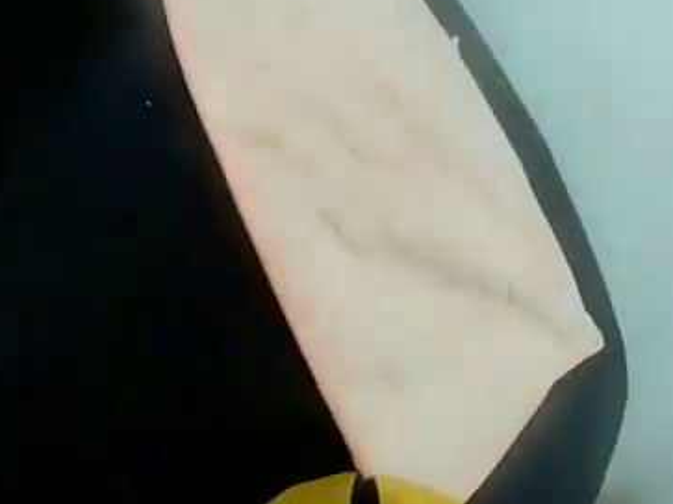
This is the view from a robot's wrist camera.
depth of pixel (620, 15): 0.422m
distance from camera to pixel (594, 54): 0.470m
pixel (512, 0) depth (from camera): 0.566m
